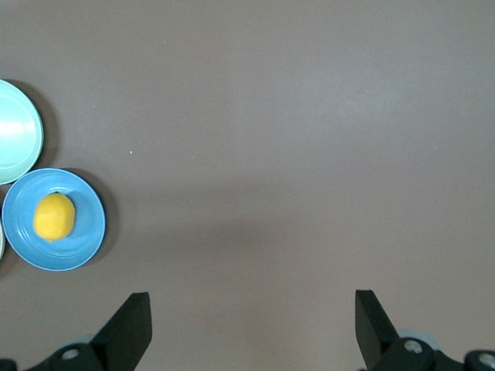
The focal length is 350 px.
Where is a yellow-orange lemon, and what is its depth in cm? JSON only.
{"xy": [53, 215], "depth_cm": 60.8}
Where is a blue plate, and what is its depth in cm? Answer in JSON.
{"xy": [89, 223], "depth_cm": 65.9}
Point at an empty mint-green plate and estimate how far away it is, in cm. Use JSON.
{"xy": [10, 130], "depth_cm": 64.7}
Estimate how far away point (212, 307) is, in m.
0.677
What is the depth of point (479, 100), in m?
0.606
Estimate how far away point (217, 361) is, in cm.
69.1
